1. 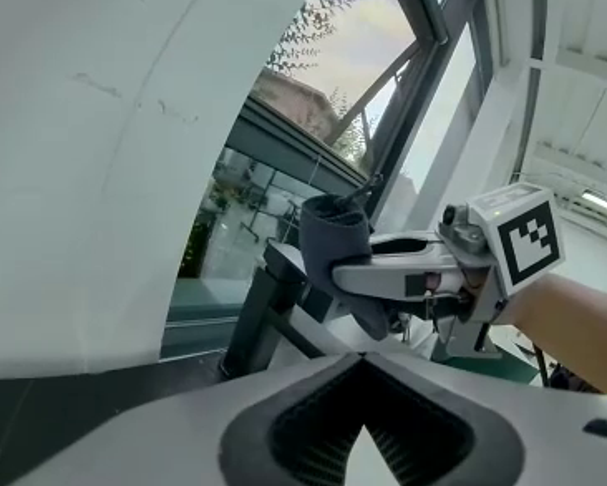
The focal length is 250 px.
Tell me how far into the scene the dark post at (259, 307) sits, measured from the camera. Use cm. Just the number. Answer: 28.7
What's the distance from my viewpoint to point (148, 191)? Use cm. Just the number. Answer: 23.1
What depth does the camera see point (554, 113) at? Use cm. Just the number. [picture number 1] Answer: 160.8
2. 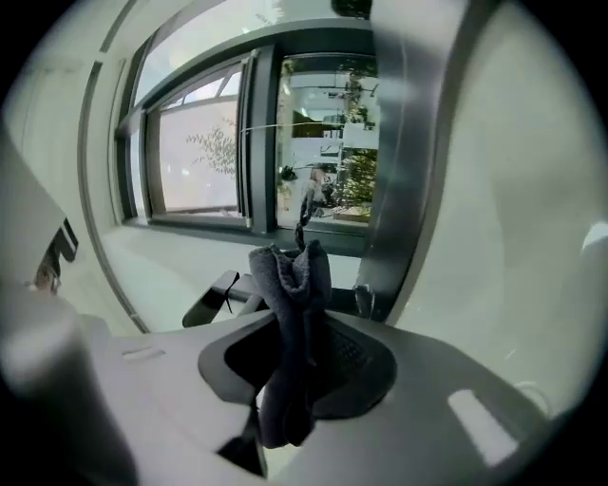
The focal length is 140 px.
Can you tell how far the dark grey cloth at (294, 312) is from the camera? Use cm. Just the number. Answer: 8.7
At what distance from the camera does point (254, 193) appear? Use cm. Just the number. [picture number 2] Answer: 48.6
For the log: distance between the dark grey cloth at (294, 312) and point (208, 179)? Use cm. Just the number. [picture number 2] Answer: 73.3
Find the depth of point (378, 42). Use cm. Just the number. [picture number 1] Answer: 73.5
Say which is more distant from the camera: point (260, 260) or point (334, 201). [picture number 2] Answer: point (334, 201)
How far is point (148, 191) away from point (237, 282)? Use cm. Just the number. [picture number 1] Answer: 78.6
